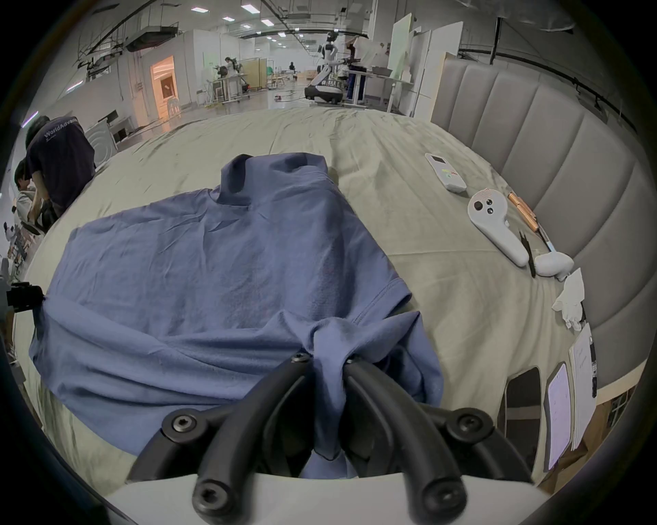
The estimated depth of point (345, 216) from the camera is 19.0 centimeters.
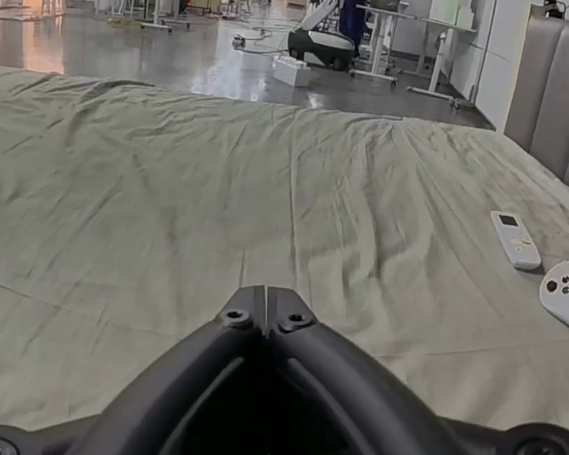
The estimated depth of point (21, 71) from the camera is 92.4 centimeters.
